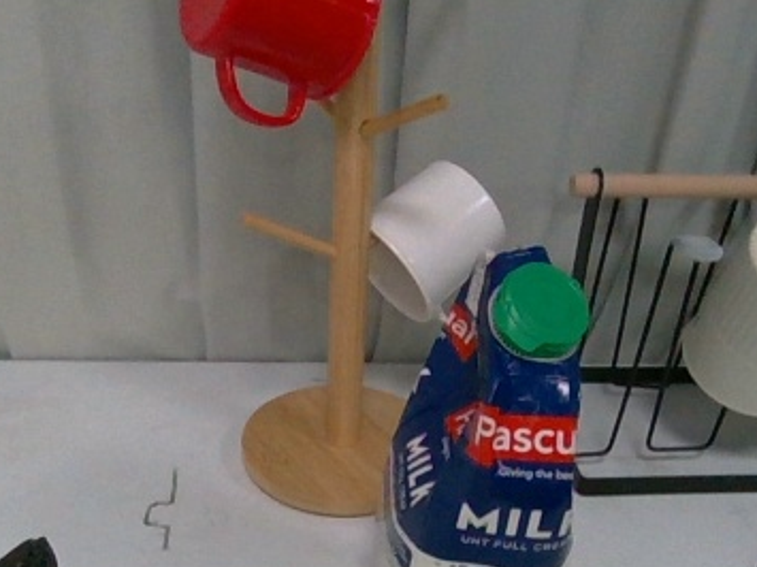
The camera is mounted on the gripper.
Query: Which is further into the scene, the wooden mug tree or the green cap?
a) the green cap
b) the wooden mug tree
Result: b) the wooden mug tree
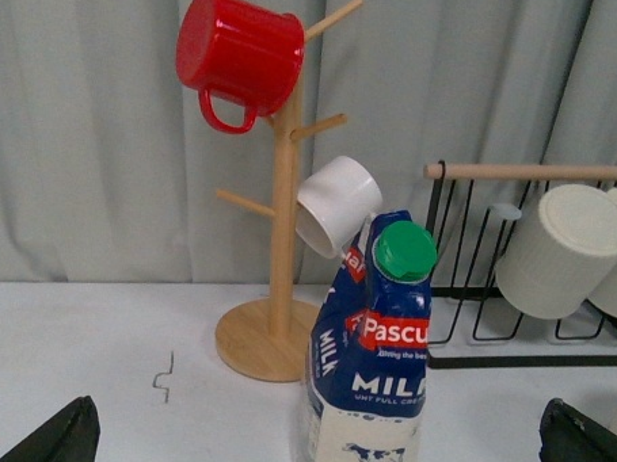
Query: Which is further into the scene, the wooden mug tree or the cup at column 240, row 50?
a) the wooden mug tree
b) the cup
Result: a) the wooden mug tree
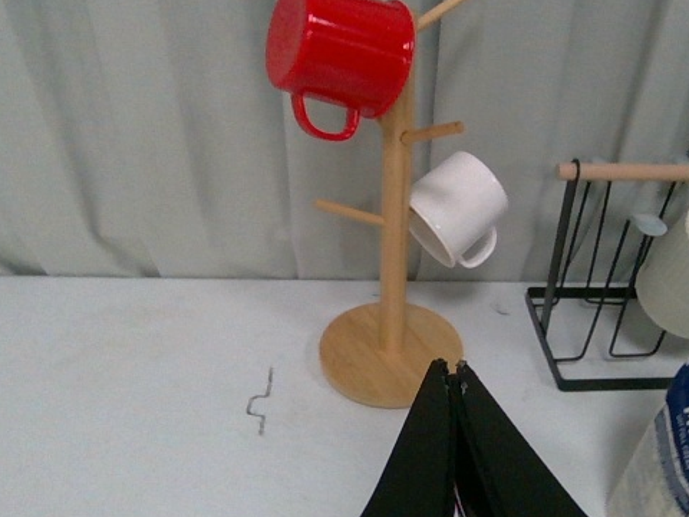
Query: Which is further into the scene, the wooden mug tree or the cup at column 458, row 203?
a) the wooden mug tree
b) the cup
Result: a) the wooden mug tree
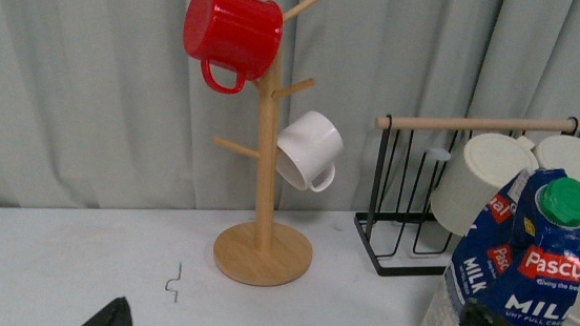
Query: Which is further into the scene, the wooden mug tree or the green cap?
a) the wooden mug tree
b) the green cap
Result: a) the wooden mug tree
